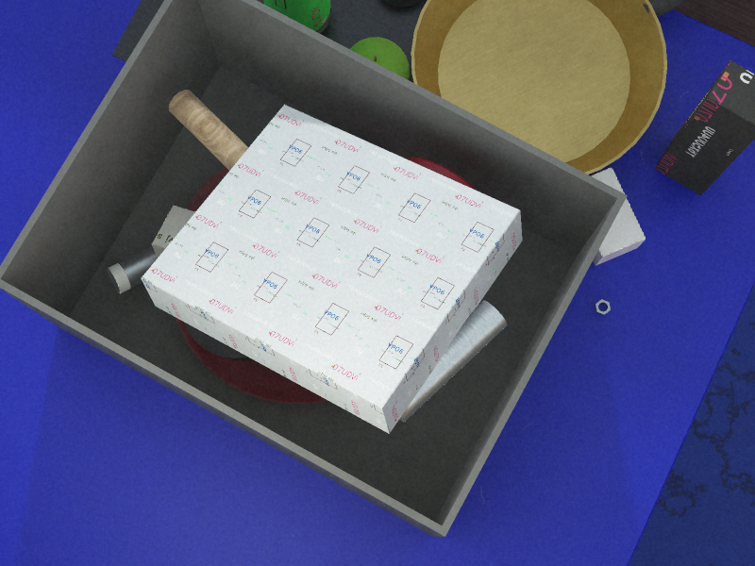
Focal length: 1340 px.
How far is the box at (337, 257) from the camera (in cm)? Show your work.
True size ≈ 23.0 cm
Edge pixels: (213, 190), (460, 325)
Apparent size = √((460 - 213)² + (325 - 190)²) = 281 px
Depth = focal length × true size / apparent size = 1340 × 23.0 / 281 = 109.7 cm
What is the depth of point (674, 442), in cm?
123.1
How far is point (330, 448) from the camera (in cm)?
122.6
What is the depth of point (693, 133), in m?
1.152
